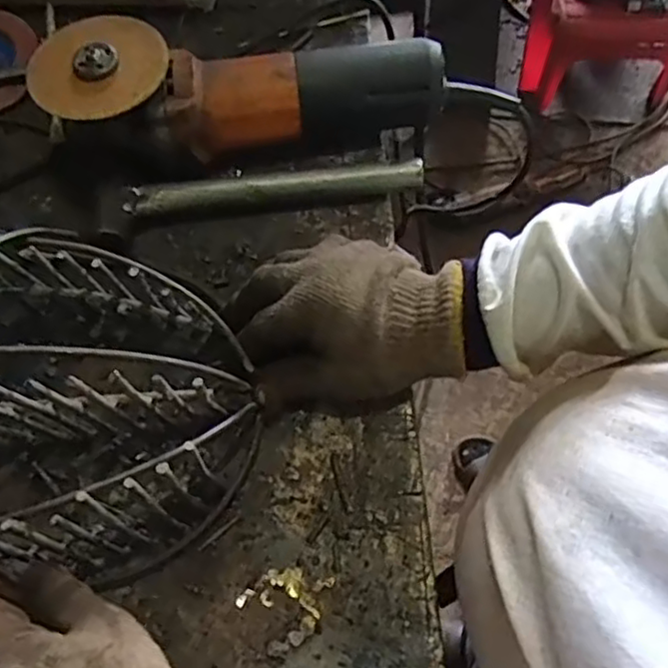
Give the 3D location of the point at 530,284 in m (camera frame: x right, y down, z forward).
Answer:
(0.108, -0.027, 0.370)

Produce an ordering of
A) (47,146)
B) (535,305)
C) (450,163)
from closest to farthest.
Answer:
(535,305) < (47,146) < (450,163)

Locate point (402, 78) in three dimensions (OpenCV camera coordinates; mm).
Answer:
(49, -181, 477)

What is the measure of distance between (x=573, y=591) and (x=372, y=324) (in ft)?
0.592

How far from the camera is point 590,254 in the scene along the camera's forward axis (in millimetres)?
356

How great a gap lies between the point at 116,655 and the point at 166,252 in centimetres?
27.7

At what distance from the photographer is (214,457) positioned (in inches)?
16.96

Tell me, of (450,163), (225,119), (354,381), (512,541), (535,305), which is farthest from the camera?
(450,163)

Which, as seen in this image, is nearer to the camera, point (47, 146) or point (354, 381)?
point (354, 381)

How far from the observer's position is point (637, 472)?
0.904 feet

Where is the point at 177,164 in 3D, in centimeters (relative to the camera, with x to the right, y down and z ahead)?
(-11.5, -12.5, 49.2)

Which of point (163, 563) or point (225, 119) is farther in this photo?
point (225, 119)

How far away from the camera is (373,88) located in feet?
1.574

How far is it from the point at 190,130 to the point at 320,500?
0.881ft

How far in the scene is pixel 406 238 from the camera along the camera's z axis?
4.475ft

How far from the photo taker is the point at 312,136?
51.7 centimetres

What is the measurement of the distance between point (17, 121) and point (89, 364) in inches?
8.89

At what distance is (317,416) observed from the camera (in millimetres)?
436

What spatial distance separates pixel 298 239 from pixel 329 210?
32 millimetres

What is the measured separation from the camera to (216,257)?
1.617 ft

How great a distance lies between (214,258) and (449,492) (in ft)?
3.055

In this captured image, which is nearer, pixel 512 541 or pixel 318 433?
pixel 512 541

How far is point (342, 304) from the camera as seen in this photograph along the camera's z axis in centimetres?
39.5
